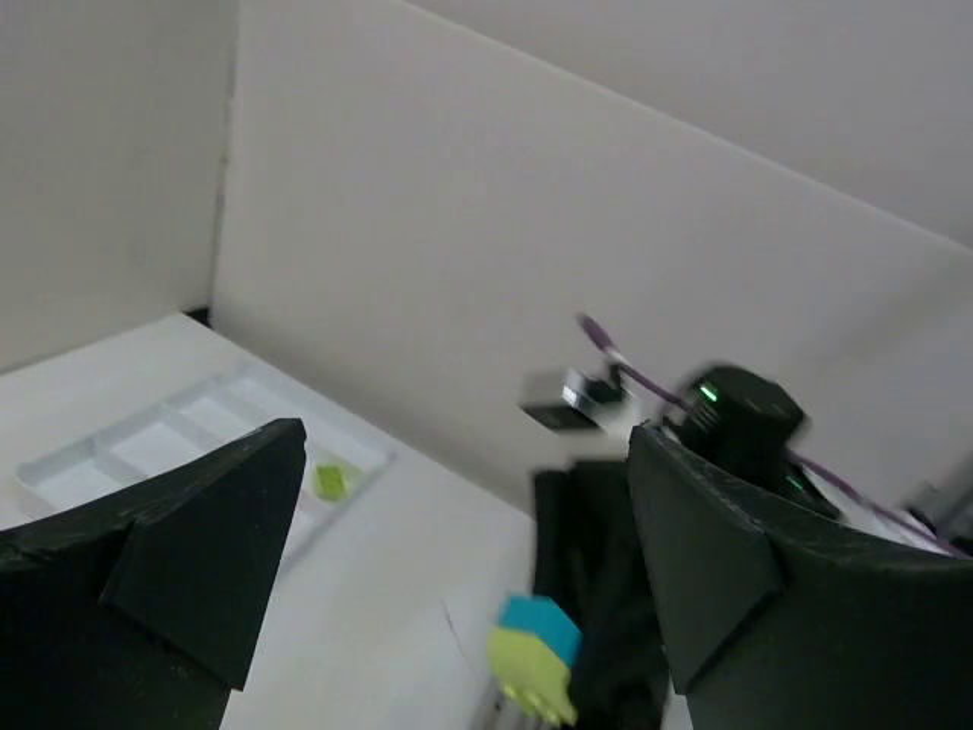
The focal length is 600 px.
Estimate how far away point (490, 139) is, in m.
0.715
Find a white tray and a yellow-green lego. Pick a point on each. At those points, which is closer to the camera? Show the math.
White tray: pixel (221, 409), depth ≈ 80.8 cm
Yellow-green lego: pixel (532, 676), depth ≈ 27.8 cm
Depths: 27.8 < 80.8
Answer: yellow-green lego
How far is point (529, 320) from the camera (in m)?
0.792
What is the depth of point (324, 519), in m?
0.701
